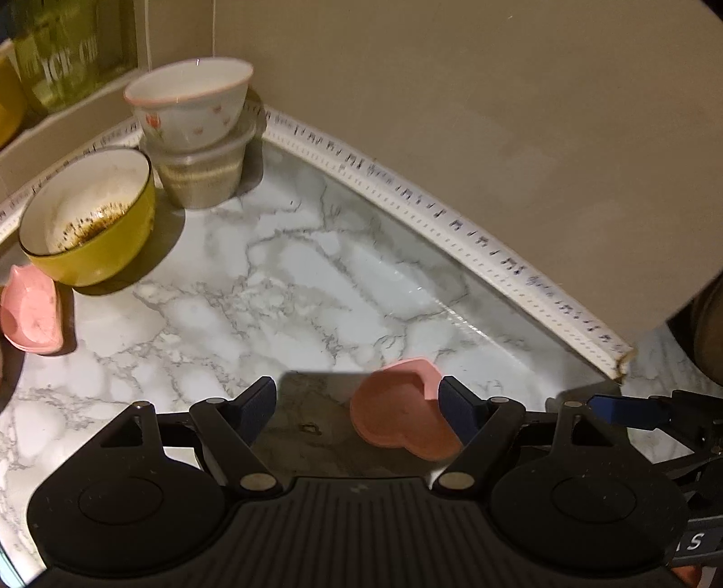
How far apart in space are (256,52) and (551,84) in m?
0.252

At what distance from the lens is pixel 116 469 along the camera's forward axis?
51 millimetres

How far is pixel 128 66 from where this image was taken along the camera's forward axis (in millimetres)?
230

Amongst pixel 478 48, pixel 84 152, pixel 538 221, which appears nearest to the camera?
pixel 478 48

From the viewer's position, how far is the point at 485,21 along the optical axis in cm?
13.2

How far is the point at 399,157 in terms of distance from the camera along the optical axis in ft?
0.778

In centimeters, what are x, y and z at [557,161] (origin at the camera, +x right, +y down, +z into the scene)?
(11.9, -8.3, 16.4)

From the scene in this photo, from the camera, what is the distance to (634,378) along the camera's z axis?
274mm

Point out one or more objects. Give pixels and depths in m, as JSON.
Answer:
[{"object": "yellow bowl", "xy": [86, 226], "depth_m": 0.236}, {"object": "plastic tub", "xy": [204, 177], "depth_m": 0.264}, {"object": "marble counter", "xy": [293, 281], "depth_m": 0.266}, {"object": "beige wall", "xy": [497, 135], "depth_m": 0.180}, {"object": "white flowered bowl", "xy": [190, 108], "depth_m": 0.192}, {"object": "pink heart-shaped dish", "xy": [397, 409], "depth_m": 0.204}]

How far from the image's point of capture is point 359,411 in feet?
0.649

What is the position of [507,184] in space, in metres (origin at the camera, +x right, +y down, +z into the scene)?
(0.098, -0.076, 0.197)

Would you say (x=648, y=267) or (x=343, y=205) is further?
(x=343, y=205)

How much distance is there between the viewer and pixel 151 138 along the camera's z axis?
213 millimetres

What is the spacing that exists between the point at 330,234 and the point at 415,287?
89mm

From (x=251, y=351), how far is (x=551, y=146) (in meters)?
0.235

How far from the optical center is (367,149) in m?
0.250

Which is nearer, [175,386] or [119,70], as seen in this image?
[175,386]

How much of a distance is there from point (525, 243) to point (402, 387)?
0.429 feet
